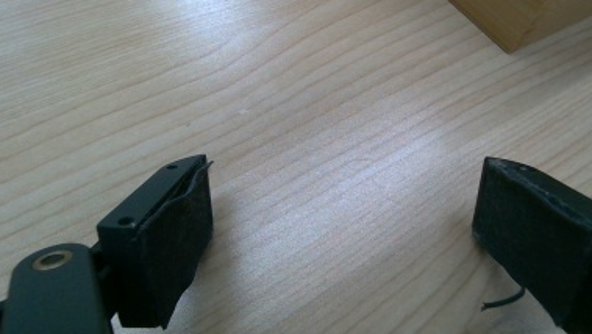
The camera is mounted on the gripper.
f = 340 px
Straight-line distance, pixel column 246, row 152 to the box at column 516, row 14: 11.2 centimeters.
Comparing pixel column 481, row 153 with pixel column 513, row 233, the nearer to the camera is pixel column 513, row 233.
Pixel column 147, row 311 has a depth from the camera of 6.5 centimeters.
Depth-wise, the box at column 516, row 14 exceeds pixel column 345, row 283 by 2.7 centimeters.
In this image, the depth of pixel column 555, row 100 is roughly 12.3 centimeters.
The depth at pixel column 246, row 152 is 11.8 centimeters.
Pixel column 345, row 283 and pixel column 481, row 153 sit about 6.5 centimeters from each other.
The range from the camera to pixel column 545, row 138 is 11.6 centimeters.
